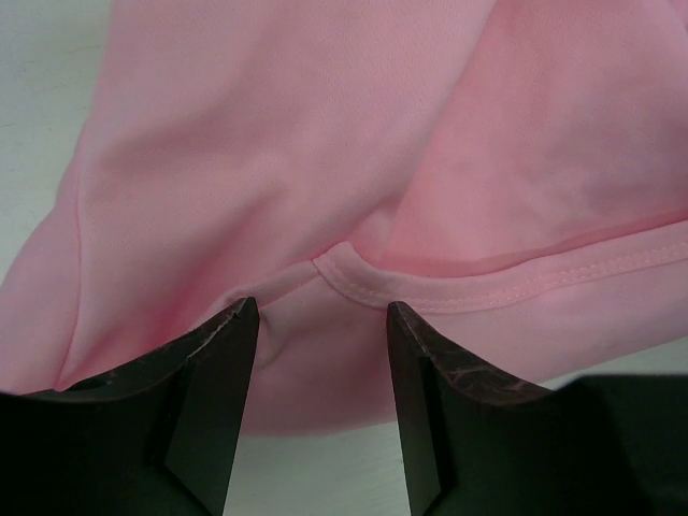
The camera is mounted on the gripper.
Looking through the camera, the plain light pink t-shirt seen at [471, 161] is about 16.5 cm away.
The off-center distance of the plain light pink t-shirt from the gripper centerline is 5.8 cm right.
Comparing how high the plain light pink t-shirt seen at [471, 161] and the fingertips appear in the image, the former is higher.
